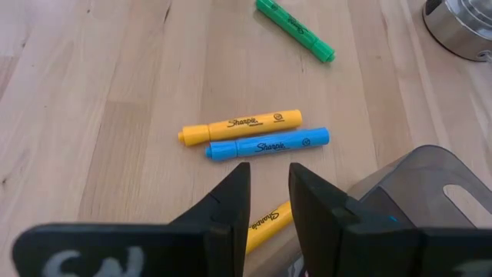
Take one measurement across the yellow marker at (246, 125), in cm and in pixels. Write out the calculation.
Real size ≈ 11.9 cm
Endpoints: (178, 137), (301, 117)
Size in pixels = sqrt((301 - 178)^2 + (137 - 117)^2) = 125 px
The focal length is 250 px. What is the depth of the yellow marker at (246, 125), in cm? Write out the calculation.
Distance from the camera = focal length * real size / size in pixels = 250 * 11.9 / 125 = 23.8 cm
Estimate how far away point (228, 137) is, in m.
0.24
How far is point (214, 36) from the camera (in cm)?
29.8
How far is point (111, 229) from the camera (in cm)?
3.6
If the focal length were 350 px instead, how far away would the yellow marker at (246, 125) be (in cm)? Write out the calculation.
Distance from the camera = focal length * real size / size in pixels = 350 * 11.9 / 125 = 33.3 cm
